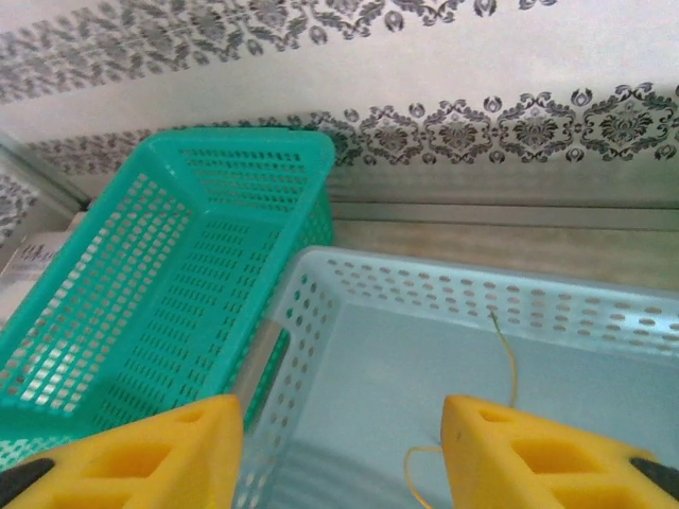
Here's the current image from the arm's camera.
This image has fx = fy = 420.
Question: What's the distance from my viewpoint to the blue basket at x=318, y=318?
[a] 0.98 m [b] 0.59 m [c] 0.35 m [d] 0.21 m
Answer: [c] 0.35 m

Question: please estimate depth for the point at x=315, y=373
[a] 0.36 m [b] 0.18 m
Answer: [a] 0.36 m

Question: Is the point at x=118, y=384 or is the point at x=295, y=397 the farther one from the camera?
[a] the point at x=295, y=397 [b] the point at x=118, y=384
Answer: [b] the point at x=118, y=384

Question: For this image, is the camera closer to the point at x=167, y=329 or not, when compared with the point at x=63, y=466?
[a] No [b] Yes
Answer: [a] No

Question: Of the point at x=510, y=111 and the point at x=34, y=53, which lies nearer to the camera?
[a] the point at x=510, y=111 [b] the point at x=34, y=53
Answer: [a] the point at x=510, y=111

Question: How far is the point at x=167, y=329 to the blue basket at x=318, y=318?
[a] 0.56 m [b] 0.12 m [c] 0.20 m [d] 0.33 m
Answer: [c] 0.20 m

